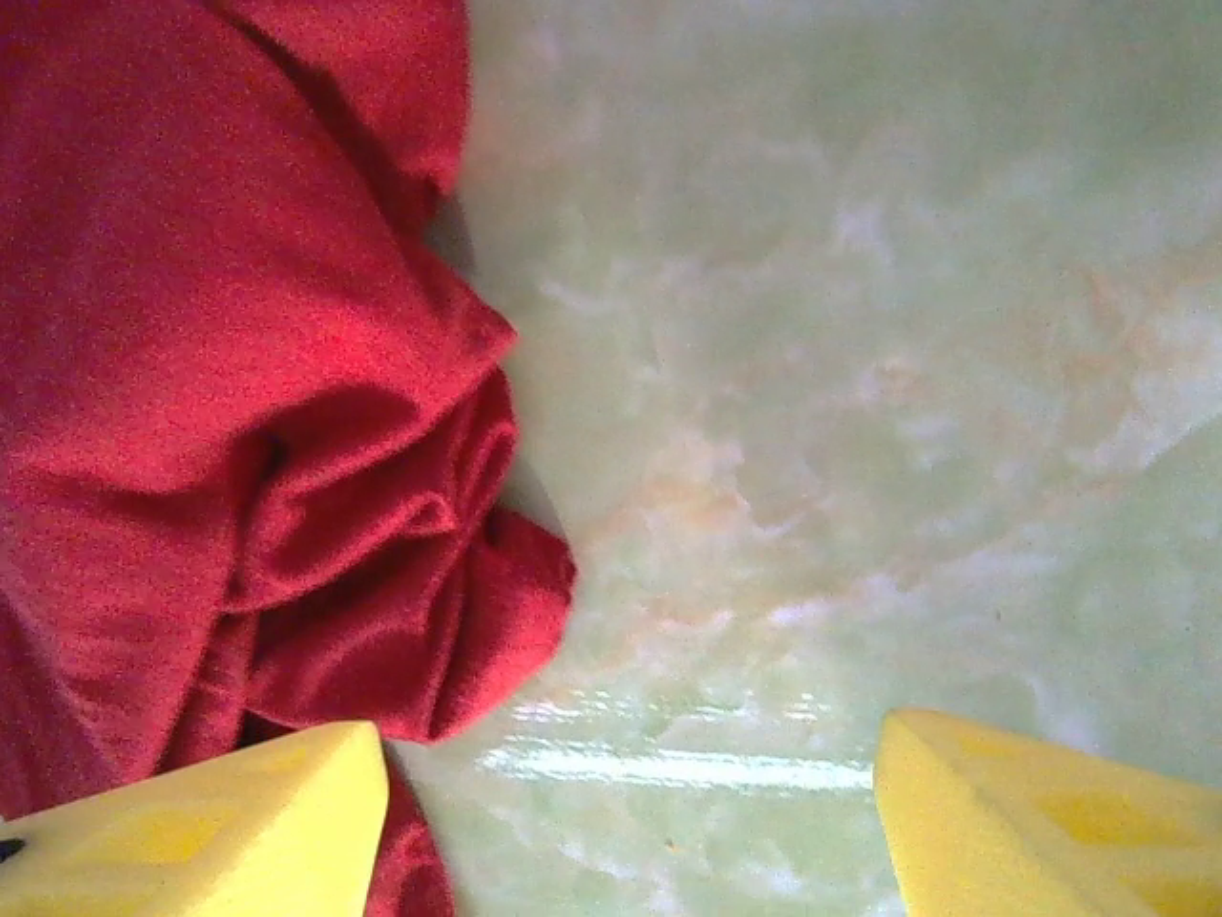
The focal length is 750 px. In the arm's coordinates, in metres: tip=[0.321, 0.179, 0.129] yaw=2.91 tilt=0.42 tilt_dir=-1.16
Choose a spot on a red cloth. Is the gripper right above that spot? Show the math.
Red cloth: at (256, 421)
Going straight down, the gripper lands at: (737, 552)
Offset right in the picture ~ -0.102 m
Offset up in the picture ~ 0.040 m
Picture right, in the arm's axes = (cos(yaw), sin(yaw)) = (cos(2.91), sin(2.91)) = (-0.973, 0.230)
Picture up, in the arm's axes = (-sin(yaw), cos(yaw)) = (-0.230, -0.973)
Move = offset right * picture right + offset up * picture up = -0.102 * (-0.973, 0.230) + 0.040 * (-0.230, -0.973) = (0.090, -0.062) m
New position = tip + move = (0.321, 0.179) + (0.090, -0.062) = (0.411, 0.117) m
Distance to move = sqrt(0.090**2 + (-0.062)**2) = 0.109 m
Lined up (within 0.02 m)? 0.109 >= 0.02, so no
